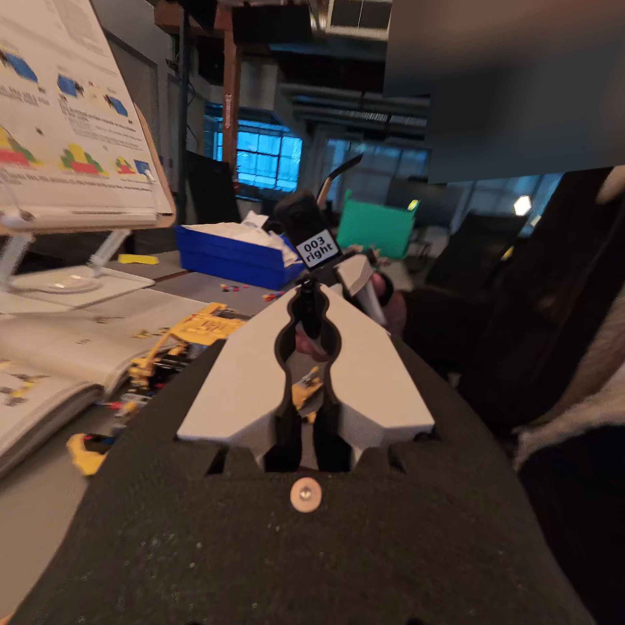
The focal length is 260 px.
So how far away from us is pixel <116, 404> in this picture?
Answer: 230mm
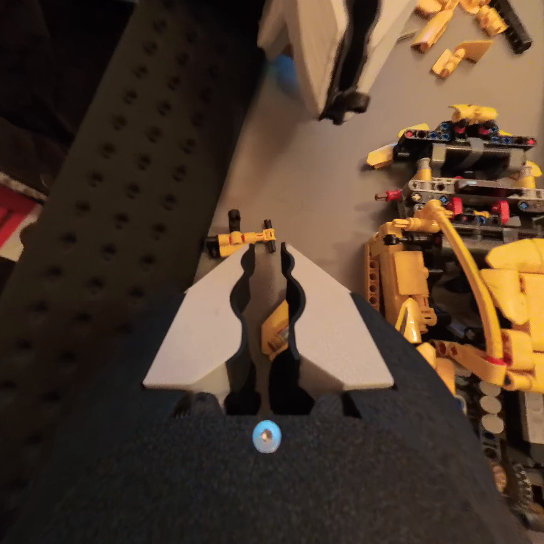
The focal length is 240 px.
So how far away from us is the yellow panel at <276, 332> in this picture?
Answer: 155mm
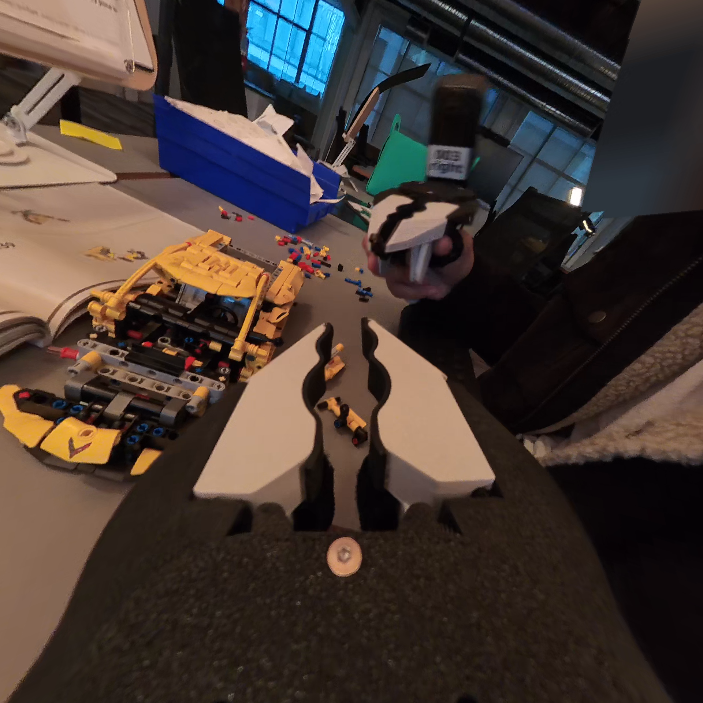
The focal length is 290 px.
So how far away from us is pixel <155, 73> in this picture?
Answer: 389mm
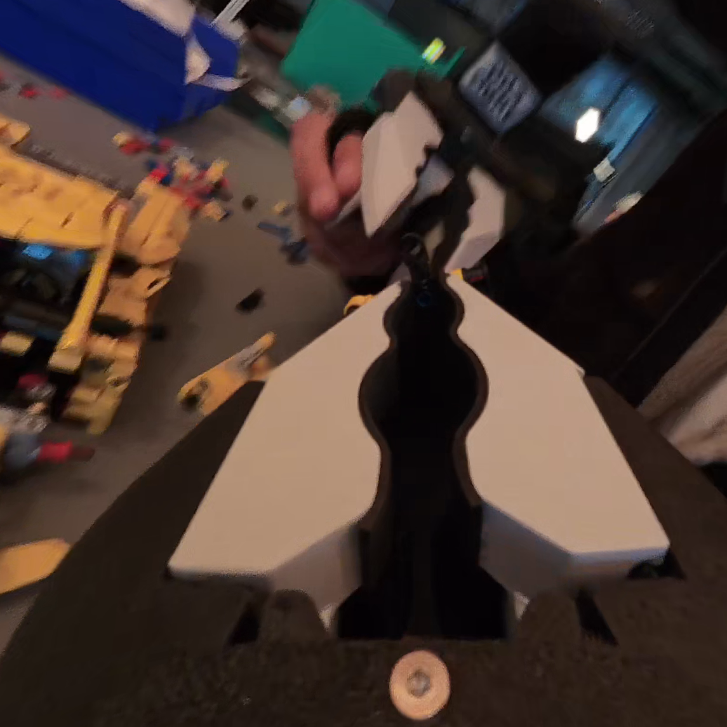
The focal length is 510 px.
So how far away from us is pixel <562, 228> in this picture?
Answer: 3339mm
